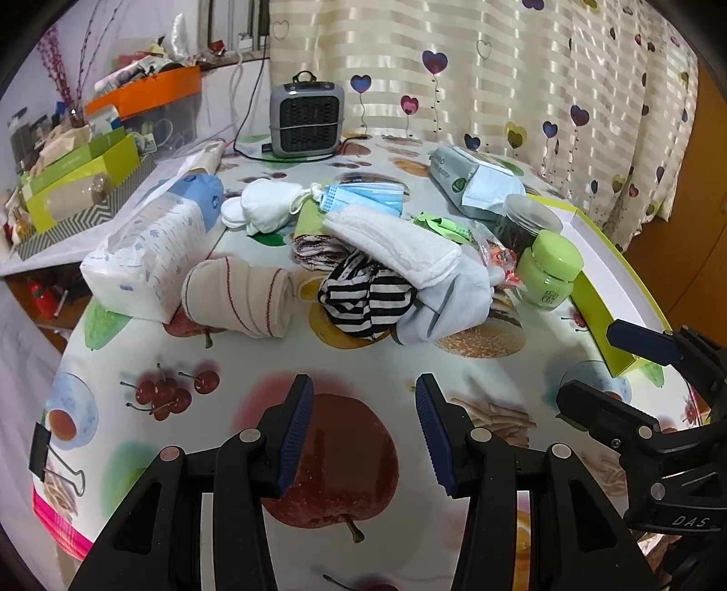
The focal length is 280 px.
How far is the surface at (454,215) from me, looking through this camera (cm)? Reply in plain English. The surface at (454,215) is at a depth of 31.8 centimetres.
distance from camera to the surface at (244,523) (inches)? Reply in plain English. In this image, the depth of the surface at (244,523) is roughly 1.7 inches.
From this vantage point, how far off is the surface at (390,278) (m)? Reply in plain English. The range from the camera to the surface at (390,278) is 0.178 metres.
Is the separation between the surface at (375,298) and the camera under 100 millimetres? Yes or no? No
